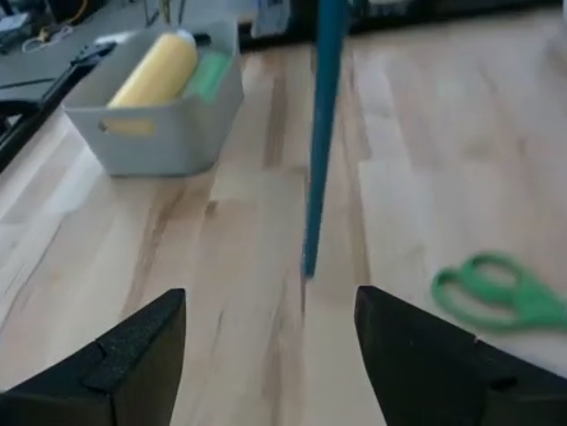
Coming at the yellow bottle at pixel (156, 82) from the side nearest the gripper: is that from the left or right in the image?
right

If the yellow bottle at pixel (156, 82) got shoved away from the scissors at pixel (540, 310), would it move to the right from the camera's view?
no

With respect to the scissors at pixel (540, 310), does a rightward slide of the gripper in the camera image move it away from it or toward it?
toward it

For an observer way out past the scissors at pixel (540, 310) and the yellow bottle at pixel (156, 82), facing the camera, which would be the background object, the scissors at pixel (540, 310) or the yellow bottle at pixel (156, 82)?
the scissors

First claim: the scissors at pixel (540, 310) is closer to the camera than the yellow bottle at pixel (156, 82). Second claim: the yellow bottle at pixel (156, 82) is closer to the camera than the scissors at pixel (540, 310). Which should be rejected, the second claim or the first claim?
the second claim

